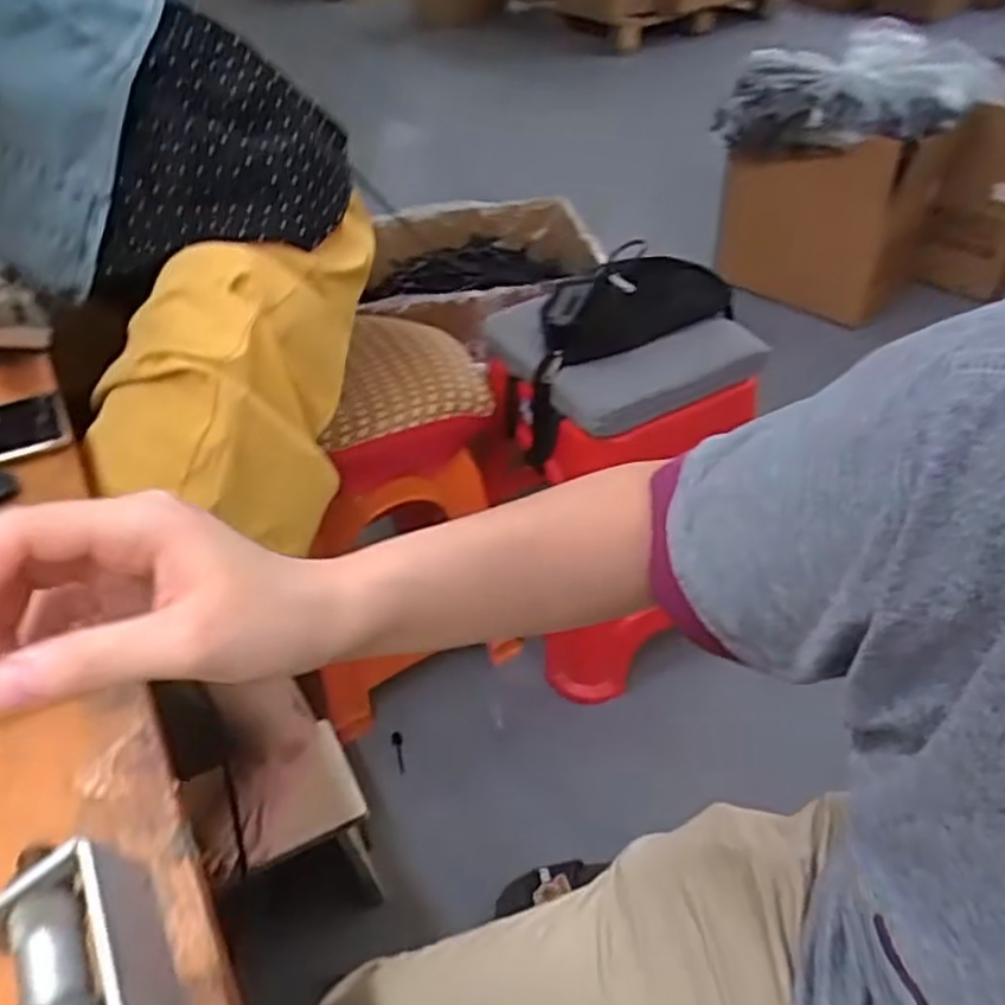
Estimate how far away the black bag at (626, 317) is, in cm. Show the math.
Opposite edges: (546, 349), (727, 283)
Actual span ≈ 25.2 cm
Apparent span = √((727 − 546)² + (349 − 283)²) = 193 px
Focal length ≈ 830 px
Distance = focal length × actual span / apparent span = 830 × 25.2 / 193 = 108.4 cm
